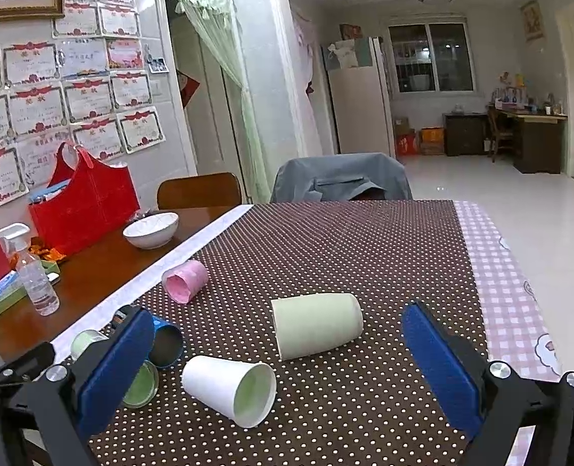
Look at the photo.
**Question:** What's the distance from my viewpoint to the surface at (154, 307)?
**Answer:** 52 centimeters

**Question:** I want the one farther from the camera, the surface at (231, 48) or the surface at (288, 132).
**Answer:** The surface at (288, 132)

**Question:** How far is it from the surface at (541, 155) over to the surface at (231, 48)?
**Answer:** 355 centimeters

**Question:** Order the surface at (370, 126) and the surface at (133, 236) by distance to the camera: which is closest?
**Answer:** The surface at (133, 236)

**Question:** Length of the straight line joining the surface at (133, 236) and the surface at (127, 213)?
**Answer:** 38 centimeters

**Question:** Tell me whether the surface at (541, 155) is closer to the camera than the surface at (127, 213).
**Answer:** No

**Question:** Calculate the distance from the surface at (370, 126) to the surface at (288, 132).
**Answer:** 159 centimeters

